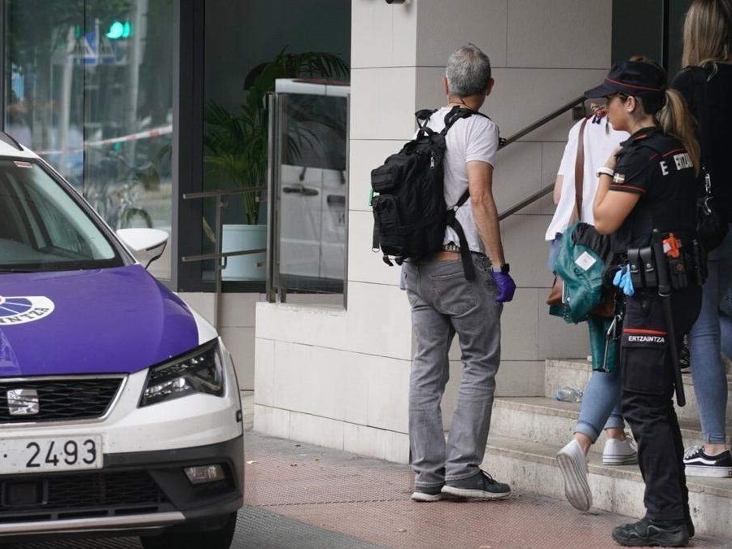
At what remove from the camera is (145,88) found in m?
21.7

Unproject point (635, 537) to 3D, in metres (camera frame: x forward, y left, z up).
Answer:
(11.40, -1.13, -1.10)

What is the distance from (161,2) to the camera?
70.3 ft

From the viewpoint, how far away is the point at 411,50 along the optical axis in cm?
1500

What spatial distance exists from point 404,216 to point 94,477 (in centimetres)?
370

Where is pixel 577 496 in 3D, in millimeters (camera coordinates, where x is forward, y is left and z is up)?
(11941, -928, -972)

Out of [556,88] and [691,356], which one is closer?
[691,356]

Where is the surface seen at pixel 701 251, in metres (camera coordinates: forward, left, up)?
(11.22, -1.38, 0.09)

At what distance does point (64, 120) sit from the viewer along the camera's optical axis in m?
22.9

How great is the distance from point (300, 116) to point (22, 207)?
5811 millimetres

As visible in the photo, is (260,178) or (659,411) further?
(260,178)

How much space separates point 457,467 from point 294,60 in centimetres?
869

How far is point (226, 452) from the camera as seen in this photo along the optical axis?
9677mm

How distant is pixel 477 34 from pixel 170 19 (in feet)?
21.8

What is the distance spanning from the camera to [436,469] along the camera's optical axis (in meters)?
13.1

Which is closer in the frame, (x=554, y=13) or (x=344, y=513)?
(x=344, y=513)

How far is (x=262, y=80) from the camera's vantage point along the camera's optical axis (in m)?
21.3

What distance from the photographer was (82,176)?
22645mm

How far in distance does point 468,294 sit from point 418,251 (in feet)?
1.05

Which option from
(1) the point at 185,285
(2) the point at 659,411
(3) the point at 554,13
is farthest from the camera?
(1) the point at 185,285

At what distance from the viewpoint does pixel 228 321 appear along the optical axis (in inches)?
814

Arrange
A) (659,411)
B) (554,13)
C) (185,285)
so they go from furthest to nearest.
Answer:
(185,285) → (554,13) → (659,411)

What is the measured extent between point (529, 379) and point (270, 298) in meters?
2.83
